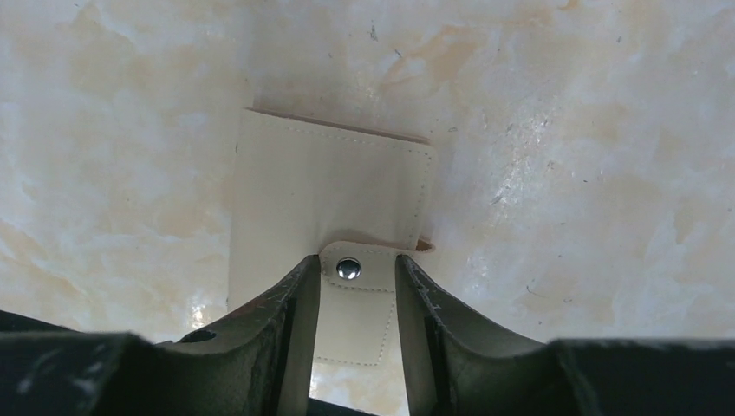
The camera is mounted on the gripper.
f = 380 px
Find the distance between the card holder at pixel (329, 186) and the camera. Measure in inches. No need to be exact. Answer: 6 inches
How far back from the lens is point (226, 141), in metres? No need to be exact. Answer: 0.16 metres
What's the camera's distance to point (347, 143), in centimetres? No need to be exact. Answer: 15 centimetres
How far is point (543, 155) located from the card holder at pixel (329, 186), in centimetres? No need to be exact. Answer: 9 centimetres
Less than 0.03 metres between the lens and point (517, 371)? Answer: no
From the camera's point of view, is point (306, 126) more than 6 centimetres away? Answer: yes
